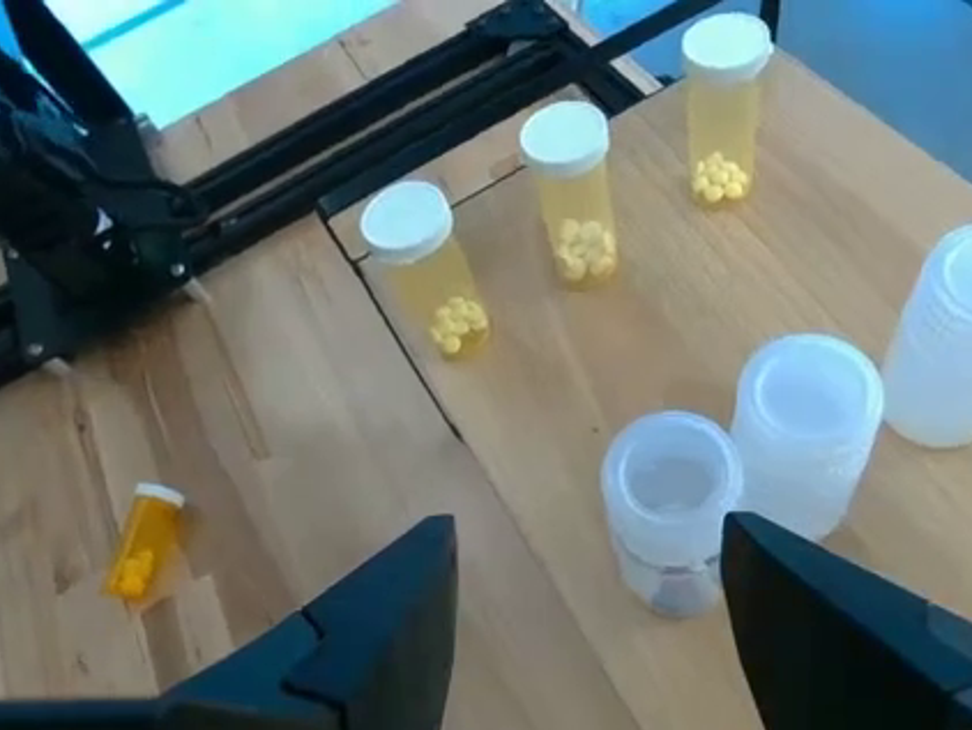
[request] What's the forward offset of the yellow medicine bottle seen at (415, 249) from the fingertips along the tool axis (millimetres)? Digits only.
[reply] 126
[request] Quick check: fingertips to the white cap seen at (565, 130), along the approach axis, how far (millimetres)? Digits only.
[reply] 144
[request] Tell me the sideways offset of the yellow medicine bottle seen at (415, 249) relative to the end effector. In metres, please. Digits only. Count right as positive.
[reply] -0.04
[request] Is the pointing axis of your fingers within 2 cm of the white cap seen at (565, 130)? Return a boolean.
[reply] False
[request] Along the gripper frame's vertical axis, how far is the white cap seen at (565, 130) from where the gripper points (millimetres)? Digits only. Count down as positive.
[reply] -57
